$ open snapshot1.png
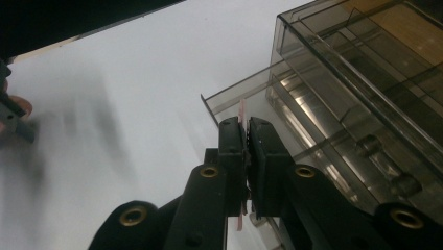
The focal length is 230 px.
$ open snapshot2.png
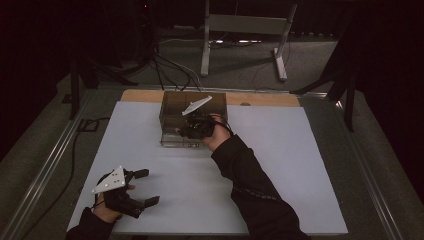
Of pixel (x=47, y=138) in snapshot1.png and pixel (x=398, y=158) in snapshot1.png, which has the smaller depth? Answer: pixel (x=398, y=158) in snapshot1.png
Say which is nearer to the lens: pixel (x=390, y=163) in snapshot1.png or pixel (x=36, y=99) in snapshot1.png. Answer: pixel (x=390, y=163) in snapshot1.png
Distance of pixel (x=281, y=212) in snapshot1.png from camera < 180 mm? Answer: yes
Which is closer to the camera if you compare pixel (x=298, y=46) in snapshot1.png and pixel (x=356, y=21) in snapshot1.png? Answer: pixel (x=298, y=46) in snapshot1.png
